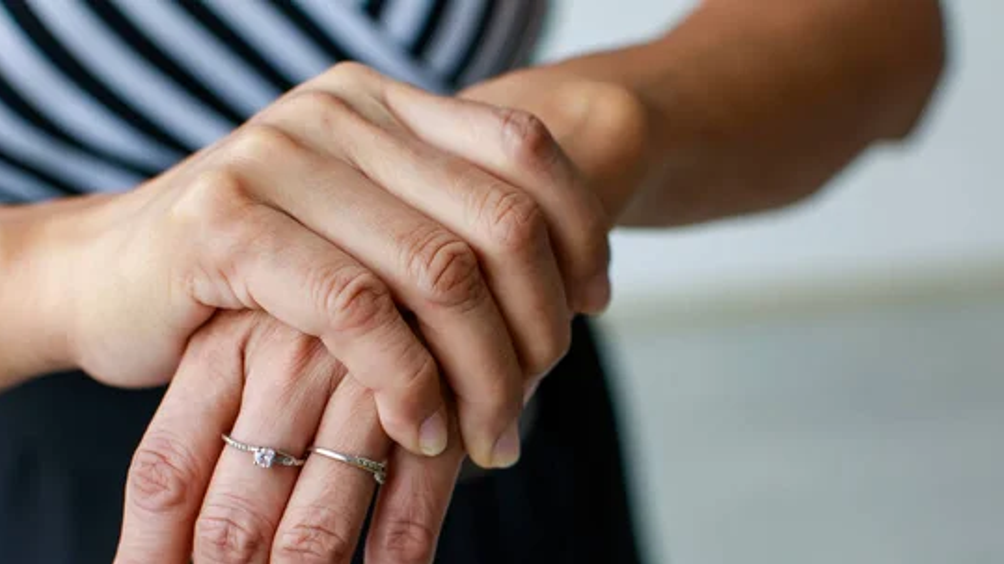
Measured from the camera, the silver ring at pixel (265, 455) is 43.8 centimeters away.
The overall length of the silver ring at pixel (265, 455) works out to 1.9 centimeters.
